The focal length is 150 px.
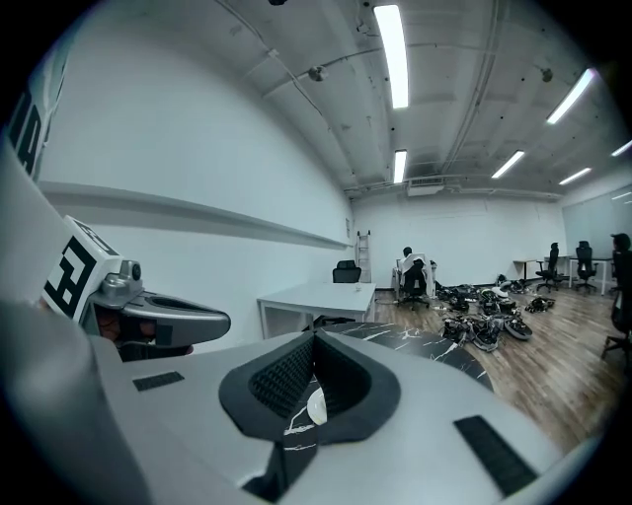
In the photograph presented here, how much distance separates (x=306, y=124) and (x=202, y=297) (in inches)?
102.38

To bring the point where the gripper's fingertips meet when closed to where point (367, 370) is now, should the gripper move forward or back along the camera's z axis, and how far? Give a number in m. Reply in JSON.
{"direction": "back", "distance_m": 0.043}

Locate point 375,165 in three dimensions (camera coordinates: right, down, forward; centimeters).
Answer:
(143.6, -221.8, 314.8)

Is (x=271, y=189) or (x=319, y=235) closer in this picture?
(x=271, y=189)

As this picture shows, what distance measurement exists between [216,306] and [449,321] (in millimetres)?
2697

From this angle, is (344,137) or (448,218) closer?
(344,137)

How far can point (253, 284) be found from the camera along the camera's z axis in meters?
1.325

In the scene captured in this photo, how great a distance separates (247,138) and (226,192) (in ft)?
2.075

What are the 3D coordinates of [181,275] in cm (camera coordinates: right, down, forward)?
(-87.9, 12.6, 76.5)

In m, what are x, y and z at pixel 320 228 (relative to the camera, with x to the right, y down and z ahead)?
(0.063, -0.461, 2.424)

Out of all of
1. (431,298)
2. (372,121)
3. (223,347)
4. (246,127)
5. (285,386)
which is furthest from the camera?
(431,298)

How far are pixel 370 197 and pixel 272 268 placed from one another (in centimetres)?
419.2

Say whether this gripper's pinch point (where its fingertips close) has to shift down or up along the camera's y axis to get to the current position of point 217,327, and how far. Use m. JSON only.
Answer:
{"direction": "down", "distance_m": 0.019}

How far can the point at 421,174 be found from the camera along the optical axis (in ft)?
11.249

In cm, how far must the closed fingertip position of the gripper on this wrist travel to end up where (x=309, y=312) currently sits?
107.2

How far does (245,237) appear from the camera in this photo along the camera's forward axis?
4.178ft

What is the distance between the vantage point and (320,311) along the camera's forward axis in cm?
106.6

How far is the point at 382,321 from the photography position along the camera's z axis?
224.5 centimetres

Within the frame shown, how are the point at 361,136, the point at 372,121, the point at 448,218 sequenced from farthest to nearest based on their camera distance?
the point at 448,218, the point at 361,136, the point at 372,121

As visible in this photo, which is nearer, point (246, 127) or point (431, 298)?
point (246, 127)

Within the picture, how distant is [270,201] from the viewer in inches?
54.00

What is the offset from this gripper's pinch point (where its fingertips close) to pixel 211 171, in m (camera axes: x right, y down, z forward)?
(-0.715, -0.642, 0.712)

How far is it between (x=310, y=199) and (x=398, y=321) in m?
2.406

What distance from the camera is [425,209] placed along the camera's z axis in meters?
3.738

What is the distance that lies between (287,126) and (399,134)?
7.048ft

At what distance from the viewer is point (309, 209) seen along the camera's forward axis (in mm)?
2107

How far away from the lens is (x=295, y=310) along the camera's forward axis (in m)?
1.165
